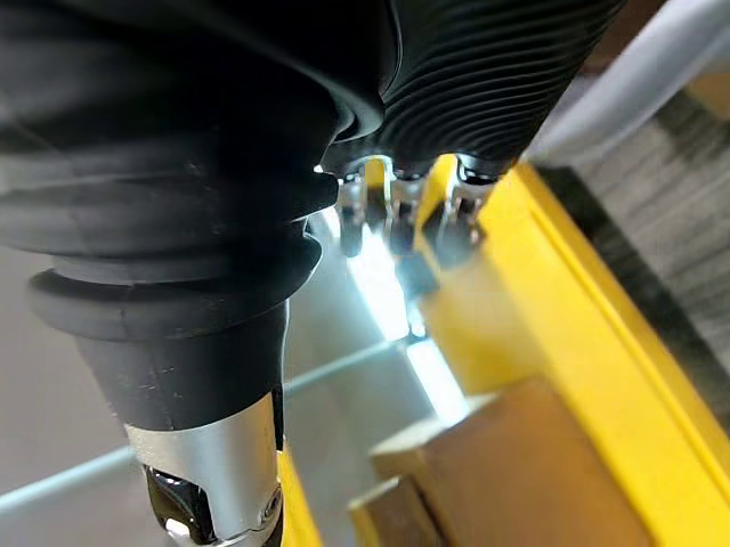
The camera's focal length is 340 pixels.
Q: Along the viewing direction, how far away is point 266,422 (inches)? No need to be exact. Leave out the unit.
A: 4
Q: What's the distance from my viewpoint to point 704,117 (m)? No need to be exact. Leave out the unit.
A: 0.47
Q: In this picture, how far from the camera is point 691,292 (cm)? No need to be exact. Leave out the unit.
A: 56
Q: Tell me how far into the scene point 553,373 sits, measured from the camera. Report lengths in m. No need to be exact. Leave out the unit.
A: 0.60
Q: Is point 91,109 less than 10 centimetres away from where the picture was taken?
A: yes
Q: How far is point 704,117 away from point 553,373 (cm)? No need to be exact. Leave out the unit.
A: 43
